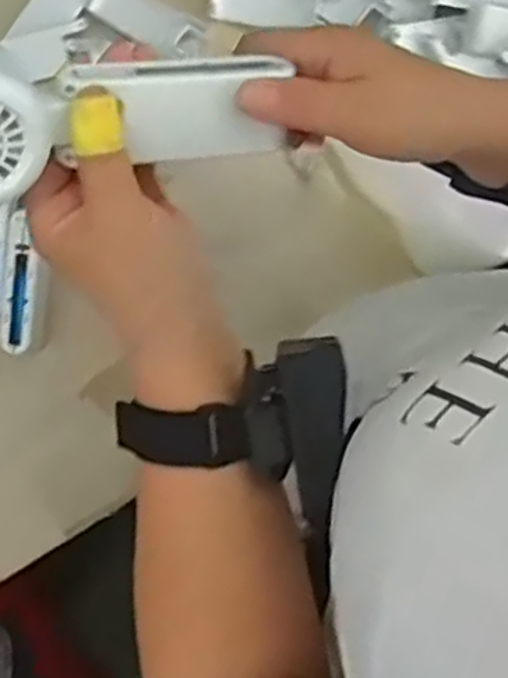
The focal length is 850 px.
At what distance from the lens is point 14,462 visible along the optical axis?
25.39 inches

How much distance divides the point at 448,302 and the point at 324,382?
5.16 inches

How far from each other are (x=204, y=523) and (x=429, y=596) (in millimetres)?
136

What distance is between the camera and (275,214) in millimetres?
628

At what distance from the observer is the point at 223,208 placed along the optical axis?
2.033ft

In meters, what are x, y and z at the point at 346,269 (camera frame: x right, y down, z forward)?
(0.069, -0.055, 0.659)

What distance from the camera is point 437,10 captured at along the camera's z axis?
638 mm

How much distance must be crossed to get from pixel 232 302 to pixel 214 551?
0.29 meters

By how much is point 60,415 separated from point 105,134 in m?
0.35

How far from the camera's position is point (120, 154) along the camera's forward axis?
13.25 inches

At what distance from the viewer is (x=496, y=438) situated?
0.940 ft

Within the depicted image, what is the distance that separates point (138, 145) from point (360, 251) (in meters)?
0.33

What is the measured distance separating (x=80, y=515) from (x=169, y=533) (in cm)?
27.5

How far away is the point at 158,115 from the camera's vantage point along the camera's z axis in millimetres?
342

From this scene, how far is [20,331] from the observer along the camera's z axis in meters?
0.60

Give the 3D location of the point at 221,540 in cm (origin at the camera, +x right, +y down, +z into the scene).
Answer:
(-1.6, 8.3, 38.4)

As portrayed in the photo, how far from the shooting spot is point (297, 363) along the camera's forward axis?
37.2 centimetres

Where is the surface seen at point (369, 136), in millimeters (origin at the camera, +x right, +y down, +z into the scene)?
(49, -89, 367)
